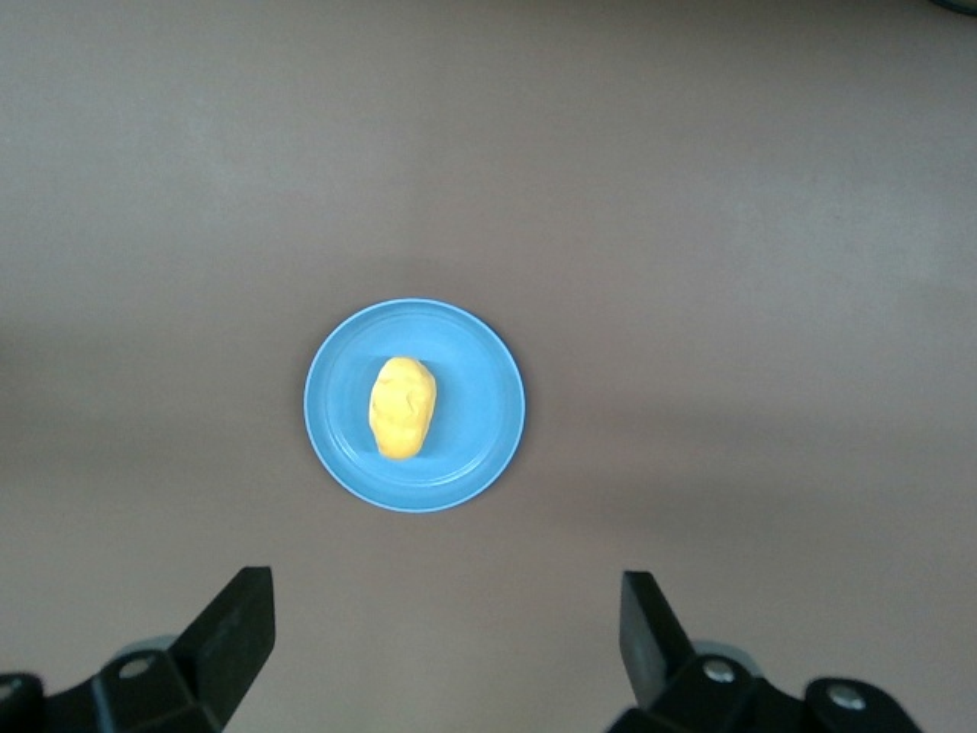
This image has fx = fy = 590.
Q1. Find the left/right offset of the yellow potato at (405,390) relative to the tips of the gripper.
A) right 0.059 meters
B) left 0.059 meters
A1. B

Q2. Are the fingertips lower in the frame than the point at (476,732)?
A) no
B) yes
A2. A

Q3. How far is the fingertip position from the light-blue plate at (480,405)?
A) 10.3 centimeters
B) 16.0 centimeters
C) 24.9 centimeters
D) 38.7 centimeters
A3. D

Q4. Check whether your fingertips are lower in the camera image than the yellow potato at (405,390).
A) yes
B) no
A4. A

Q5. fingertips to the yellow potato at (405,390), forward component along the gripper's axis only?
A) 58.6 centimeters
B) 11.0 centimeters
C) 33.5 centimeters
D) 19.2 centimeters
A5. C

